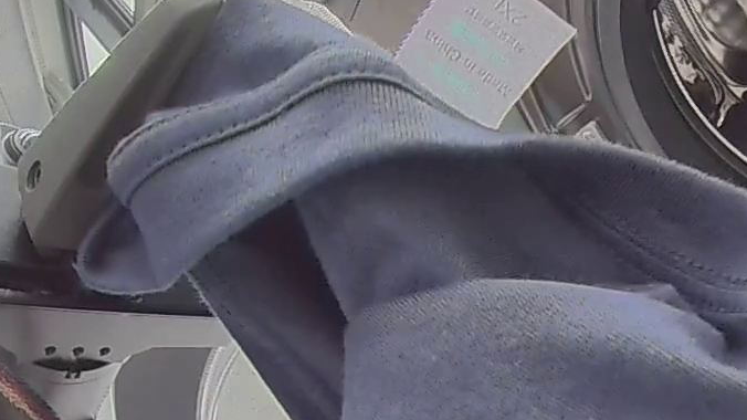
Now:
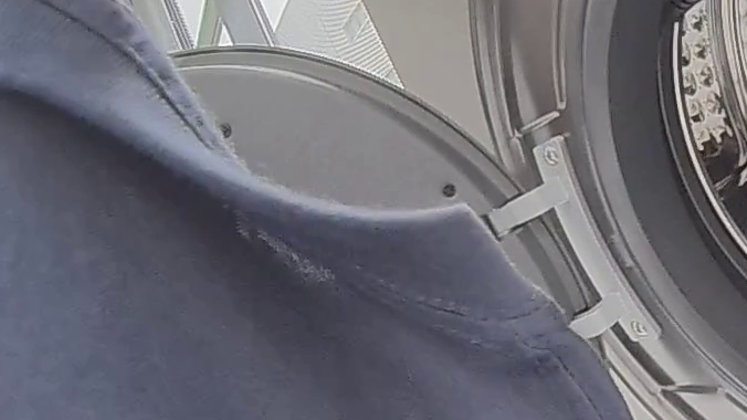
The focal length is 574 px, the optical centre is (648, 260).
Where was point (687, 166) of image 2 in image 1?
[693, 116]
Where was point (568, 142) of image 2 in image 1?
[601, 124]
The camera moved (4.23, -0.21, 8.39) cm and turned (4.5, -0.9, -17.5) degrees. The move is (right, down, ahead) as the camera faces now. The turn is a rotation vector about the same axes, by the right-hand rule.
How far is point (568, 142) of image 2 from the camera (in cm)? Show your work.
In image 1: (601, 124)
Lens distortion: small
With the camera's turn undone = (601, 124) rotated by (-4.5, 0.9, 17.5) degrees = (646, 164)
Shift in x = 646 - 568 = 78 px
Pixels from centre = 646 - 648 = -2 px
Depth = (focal length * move right - pixels from centre * move ahead) / shift = (574 * 4.23 - (-2) * 8.39) / 78 = (2428.02 - (-16.78)) / 78 = 2444.8 / 78 = 31.3 cm
